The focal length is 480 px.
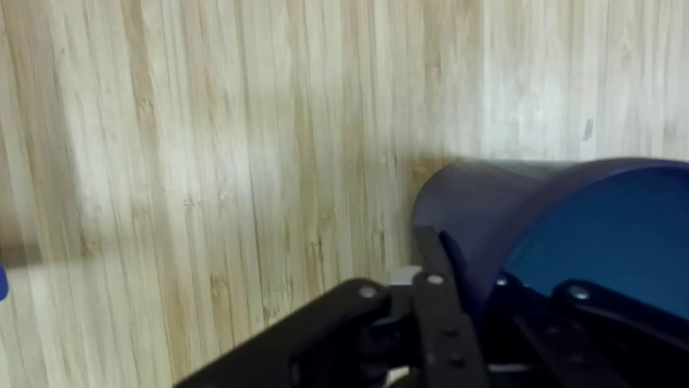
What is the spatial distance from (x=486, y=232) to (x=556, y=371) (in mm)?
53

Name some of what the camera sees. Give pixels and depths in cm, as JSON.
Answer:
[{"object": "cup", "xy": [631, 245], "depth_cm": 17.2}]

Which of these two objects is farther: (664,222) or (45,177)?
(45,177)

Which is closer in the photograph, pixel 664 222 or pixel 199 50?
pixel 664 222

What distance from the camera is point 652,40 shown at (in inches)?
9.58

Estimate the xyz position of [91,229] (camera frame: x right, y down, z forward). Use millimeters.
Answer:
(-117, 17, 227)

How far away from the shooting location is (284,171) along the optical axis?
233mm

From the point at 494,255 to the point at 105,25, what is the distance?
190mm

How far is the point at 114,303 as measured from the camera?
23.4 cm

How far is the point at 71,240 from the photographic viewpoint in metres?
0.227

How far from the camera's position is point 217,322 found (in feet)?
0.793

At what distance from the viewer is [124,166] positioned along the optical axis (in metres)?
0.224

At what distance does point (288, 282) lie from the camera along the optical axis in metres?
0.243

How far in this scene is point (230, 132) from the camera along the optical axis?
0.744 feet

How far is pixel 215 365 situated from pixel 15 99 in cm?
18.4

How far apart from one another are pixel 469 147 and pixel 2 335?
0.242 m

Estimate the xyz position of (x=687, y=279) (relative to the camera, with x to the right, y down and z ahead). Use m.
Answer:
(0.119, 0.030, 0.166)

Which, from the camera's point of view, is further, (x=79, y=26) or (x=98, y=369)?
(x=98, y=369)
